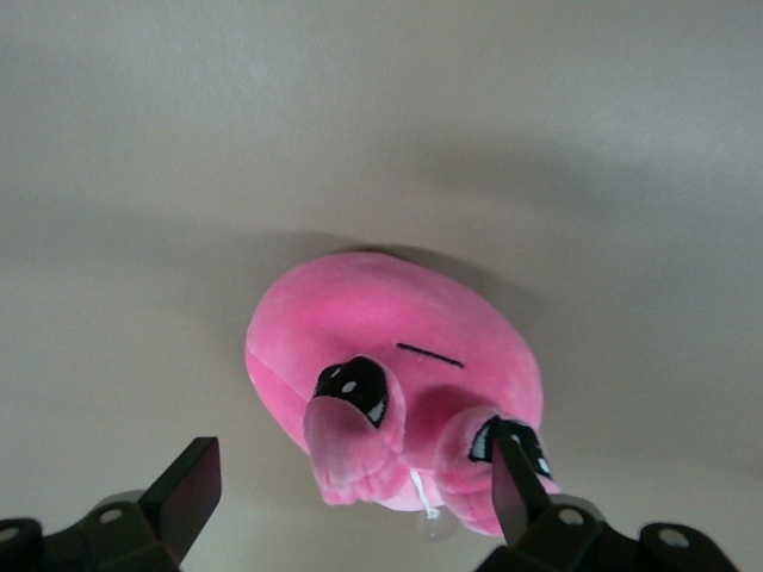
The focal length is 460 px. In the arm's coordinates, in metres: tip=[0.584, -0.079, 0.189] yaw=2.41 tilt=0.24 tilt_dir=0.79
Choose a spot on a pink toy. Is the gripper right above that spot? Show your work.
Pink toy: pixel (394, 374)
Where the gripper would land: (362, 405)
Offset right in the picture ~ 0.015 m
Offset up in the picture ~ 0.003 m
Picture right, in the arm's axes = (cos(yaw), sin(yaw)) = (cos(2.41), sin(2.41)) = (-0.744, 0.668)
Picture up, in the arm's axes = (-sin(yaw), cos(yaw)) = (-0.668, -0.744)
Move = offset right * picture right + offset up * picture up = 0.015 * (-0.744, 0.668) + 0.003 * (-0.668, -0.744) = (-0.013, 0.008) m
Goal = tip + move = (0.584, -0.079) + (-0.013, 0.008) = (0.571, -0.071) m
Distance to move = sqrt((-0.013)**2 + 0.008**2) = 0.015 m
Lined up (within 0.02 m)? 0.015 < 0.02, so yes
